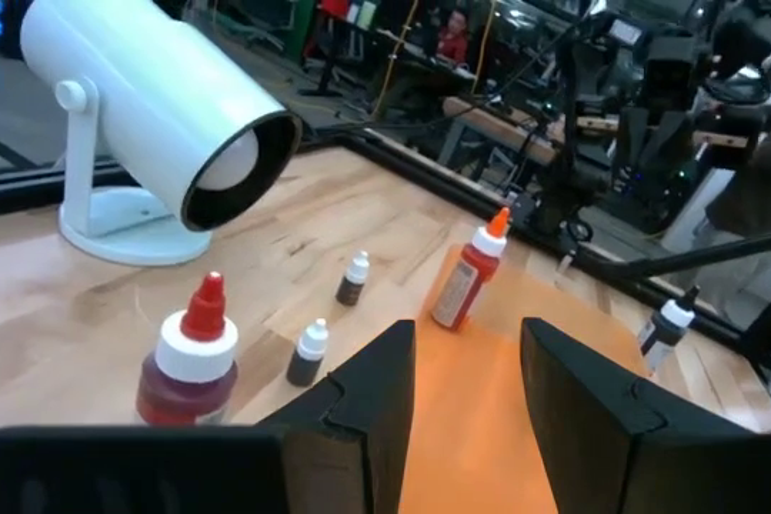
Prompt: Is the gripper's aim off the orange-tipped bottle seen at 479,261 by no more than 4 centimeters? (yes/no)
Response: No.

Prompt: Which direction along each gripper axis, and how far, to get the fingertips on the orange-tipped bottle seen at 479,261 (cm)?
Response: right by 3.0, down by 7.9, forward by 27.5

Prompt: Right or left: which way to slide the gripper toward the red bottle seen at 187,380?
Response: left

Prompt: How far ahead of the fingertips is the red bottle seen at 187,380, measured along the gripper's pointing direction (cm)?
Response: 4.8

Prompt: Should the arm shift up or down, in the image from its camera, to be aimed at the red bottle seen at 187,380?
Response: down

